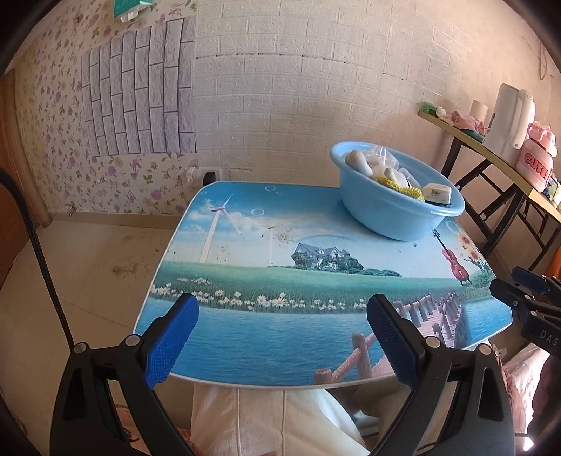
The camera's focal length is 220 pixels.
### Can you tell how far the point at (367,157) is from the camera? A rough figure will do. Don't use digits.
twenty-eight centimetres

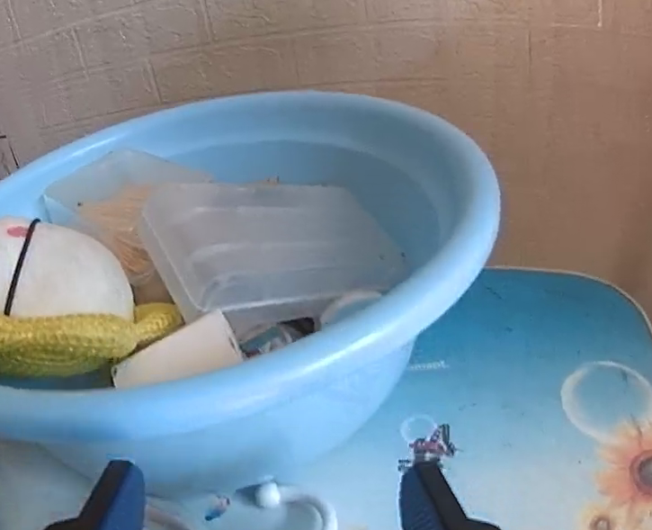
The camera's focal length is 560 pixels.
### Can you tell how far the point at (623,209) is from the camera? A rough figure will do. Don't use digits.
seventy centimetres

